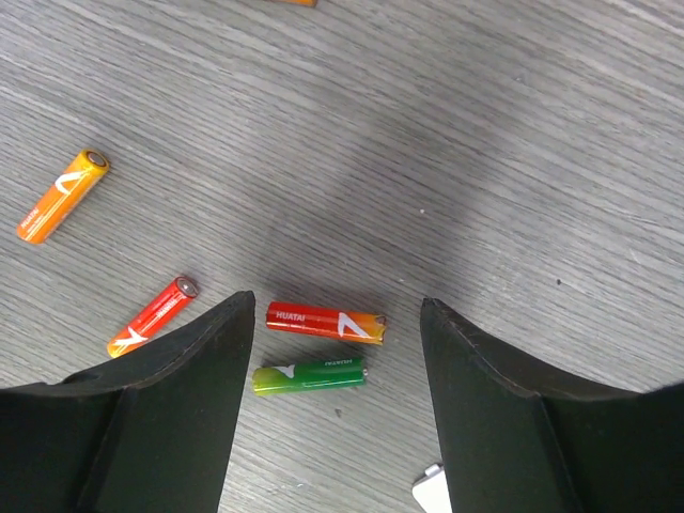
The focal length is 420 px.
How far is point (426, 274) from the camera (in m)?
0.148
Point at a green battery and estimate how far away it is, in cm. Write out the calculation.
Position in the image: (336, 373)
Edges: (252, 382), (366, 371)
Size in pixels = √((366 - 252)² + (382 - 371)²) = 115 px
Real size ≈ 4.3 cm
Depth = focal length × real size / size in pixels = 420 × 4.3 / 115 = 15.7 cm
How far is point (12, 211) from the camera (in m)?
0.162
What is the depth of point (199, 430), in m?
0.097
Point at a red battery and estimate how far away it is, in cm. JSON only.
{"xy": [182, 291], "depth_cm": 15.2}
